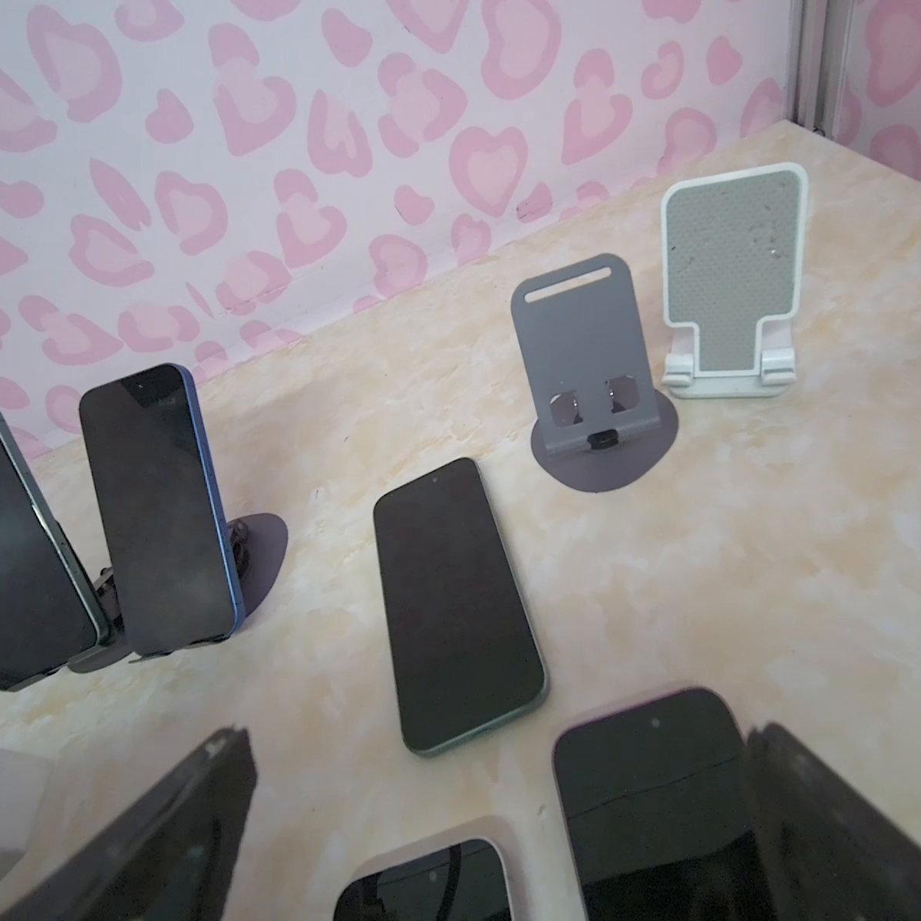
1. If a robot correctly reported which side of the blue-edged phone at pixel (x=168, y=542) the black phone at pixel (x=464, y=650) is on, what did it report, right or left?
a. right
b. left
a
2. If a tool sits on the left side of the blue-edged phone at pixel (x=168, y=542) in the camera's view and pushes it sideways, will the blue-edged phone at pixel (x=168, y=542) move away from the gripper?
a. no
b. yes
a
